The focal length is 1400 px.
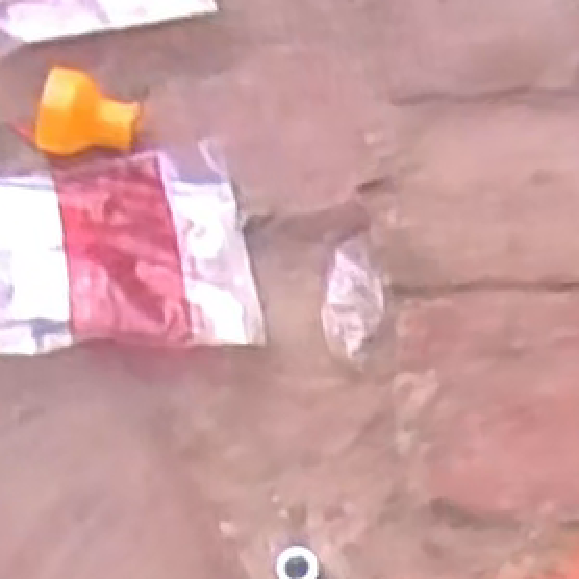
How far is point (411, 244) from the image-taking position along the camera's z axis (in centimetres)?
68.0

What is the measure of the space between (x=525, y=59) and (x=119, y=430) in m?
0.290

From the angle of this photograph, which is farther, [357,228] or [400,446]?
[357,228]

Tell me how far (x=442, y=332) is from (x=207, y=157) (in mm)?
149

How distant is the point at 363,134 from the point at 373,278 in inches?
3.56

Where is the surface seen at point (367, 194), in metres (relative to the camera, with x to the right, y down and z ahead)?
(0.039, -0.047, 0.692)

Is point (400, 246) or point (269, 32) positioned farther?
point (269, 32)

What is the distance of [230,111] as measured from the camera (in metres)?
0.729

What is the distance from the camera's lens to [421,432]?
627 mm

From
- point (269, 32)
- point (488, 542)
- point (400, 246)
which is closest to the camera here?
point (488, 542)

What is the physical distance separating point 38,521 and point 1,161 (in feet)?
0.643

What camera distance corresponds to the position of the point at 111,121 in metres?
0.696

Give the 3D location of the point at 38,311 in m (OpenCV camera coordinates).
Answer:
(-0.113, 0.010, 0.644)

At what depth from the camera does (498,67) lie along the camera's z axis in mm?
726

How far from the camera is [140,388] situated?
632mm

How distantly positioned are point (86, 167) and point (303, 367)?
0.151 metres

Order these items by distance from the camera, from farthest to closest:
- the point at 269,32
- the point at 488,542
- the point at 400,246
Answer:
the point at 269,32 → the point at 400,246 → the point at 488,542

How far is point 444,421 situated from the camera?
2.060ft

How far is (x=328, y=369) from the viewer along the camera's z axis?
648 millimetres

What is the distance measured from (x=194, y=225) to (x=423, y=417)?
5.79 inches

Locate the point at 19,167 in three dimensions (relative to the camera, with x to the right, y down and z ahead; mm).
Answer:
(-132, -60, 701)

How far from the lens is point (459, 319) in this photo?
66.0cm
